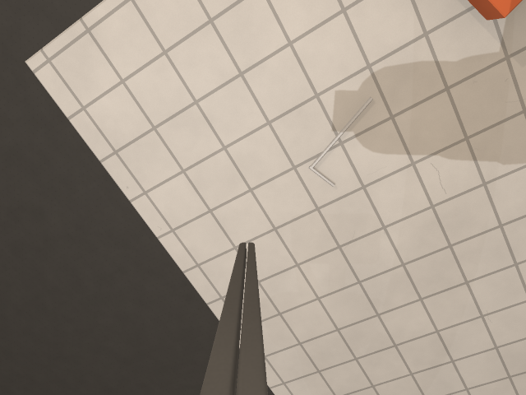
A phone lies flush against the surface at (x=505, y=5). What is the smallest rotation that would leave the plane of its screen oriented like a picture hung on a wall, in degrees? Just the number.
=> 90
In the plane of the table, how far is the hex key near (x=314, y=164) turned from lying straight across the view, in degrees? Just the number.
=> 53
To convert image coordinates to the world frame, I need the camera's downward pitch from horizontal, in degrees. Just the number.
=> 67
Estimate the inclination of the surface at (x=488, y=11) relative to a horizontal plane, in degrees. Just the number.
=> 90
